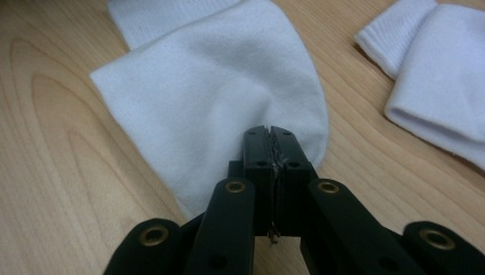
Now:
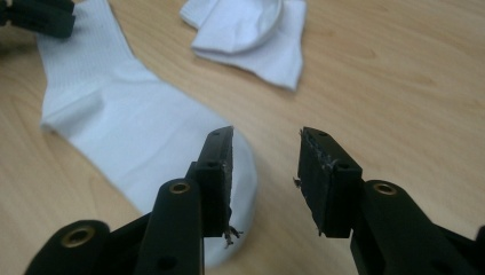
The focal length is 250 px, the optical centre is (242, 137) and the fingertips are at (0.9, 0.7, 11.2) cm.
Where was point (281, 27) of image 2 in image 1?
out of view
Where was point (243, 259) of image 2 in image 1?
out of view
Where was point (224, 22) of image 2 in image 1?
[443, 71]
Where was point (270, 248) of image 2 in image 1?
out of view
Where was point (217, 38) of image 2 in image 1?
[445, 104]
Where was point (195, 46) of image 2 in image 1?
[400, 107]
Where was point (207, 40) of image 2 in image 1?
[426, 103]
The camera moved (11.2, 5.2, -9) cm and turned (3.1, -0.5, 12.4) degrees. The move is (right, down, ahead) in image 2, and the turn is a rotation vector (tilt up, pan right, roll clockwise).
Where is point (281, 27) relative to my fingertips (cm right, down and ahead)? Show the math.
Match in image 1: out of view, so can't triangulate
Depth ≈ 20.9 cm
Right of the camera = (x - centre x) * depth / focal length = (281 - 242) * 20.9 / 250 = 3.3 cm
Down from the camera = (y - centre y) * depth / focal length = (27 - 137) * 20.9 / 250 = -9.2 cm
Offset = (right, down, depth) - fingertips = (3.3, -9.2, 20.9) - (0.9, 0.7, 11.2) = (2.4, -9.9, 9.7) cm
Would closing now pinch that exact spot? no
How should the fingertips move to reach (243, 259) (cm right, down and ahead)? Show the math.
Match in image 1: out of view, so can't triangulate
Depth ≈ 14.4 cm
Right of the camera = (x - centre x) * depth / focal length = (243 - 242) * 14.4 / 250 = 0.1 cm
Down from the camera = (y - centre y) * depth / focal length = (259 - 137) * 14.4 / 250 = 7.0 cm
Offset = (right, down, depth) - fingertips = (0.1, 7.0, 14.4) - (0.9, 0.7, 11.2) = (-0.8, 6.3, 3.2) cm
Would closing now pinch that exact spot? no
